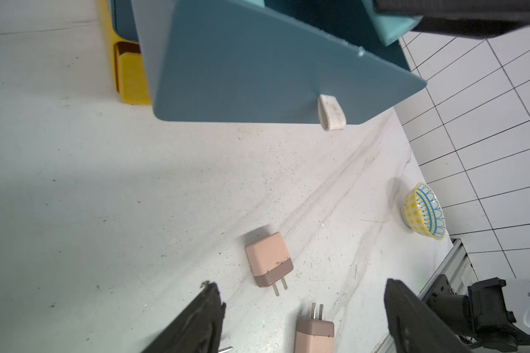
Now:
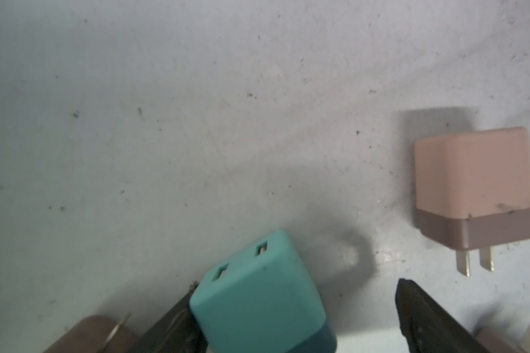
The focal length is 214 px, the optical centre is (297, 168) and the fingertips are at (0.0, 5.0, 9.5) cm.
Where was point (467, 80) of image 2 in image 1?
[261, 215]
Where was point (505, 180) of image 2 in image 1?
[277, 253]
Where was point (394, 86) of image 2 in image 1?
[231, 228]
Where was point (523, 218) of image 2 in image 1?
[287, 264]
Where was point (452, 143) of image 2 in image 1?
[256, 245]
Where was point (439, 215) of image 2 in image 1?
[259, 275]
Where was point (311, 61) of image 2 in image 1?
[191, 230]
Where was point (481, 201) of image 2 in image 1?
[270, 264]
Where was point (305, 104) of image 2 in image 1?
[192, 250]
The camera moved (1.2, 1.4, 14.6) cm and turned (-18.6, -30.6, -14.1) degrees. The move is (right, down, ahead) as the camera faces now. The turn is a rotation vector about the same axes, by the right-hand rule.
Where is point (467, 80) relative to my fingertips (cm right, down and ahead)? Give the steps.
Same point in image 1: (261, 215)
Lens distortion: small
Corrected for the turn = (261, 215) rotated by (18.6, 30.6, 14.1) degrees = (377, 149)
Disparity in x = 377 - 467 = -90 px
Pixels from centre = 377 - 297 = 80 px
Depth = (focal length · move right - pixels from centre · move ahead) / disparity = (214 · 1.2 - 80 · 14.6) / (-90) = (256.8 - 1168) / (-90) = -911.2 / (-90) = 10.1 cm
Right of the camera ≈ 8.0 cm
Down from the camera ≈ -3.9 cm
From the fingertips = (right, down, depth) - fingertips = (8.0, -3.9, 10.1) - (0.0, 5.0, 9.5) = (8.0, -8.9, 0.6) cm
Between the fingers? no
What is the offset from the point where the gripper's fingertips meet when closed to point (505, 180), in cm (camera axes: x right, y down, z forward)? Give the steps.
Same point in image 1: (277, 253)
Lens distortion: small
Corrected for the turn = (277, 253) rotated by (18.6, 30.6, 14.1) degrees = (382, 189)
Disparity in x = 382 - 505 = -123 px
Pixels from centre = 382 - 297 = 85 px
Depth = (focal length · move right - pixels from centre · move ahead) / disparity = (214 · 1.2 - 85 · 14.6) / (-123) = (256.8 - 1241) / (-123) = -984.2 / (-123) = 8.0 cm
Right of the camera = (x - centre x) · depth / focal length = (505 - 297) · 8.0 / 214 = 7.8 cm
Down from the camera = (y - centre y) · depth / focal length = (180 - 168) · 8.0 / 214 = 0.4 cm
From the fingertips = (right, down, depth) - fingertips = (7.8, 0.4, 8.0) - (0.0, 5.0, 9.5) = (7.8, -4.6, -1.5) cm
Between the fingers? no
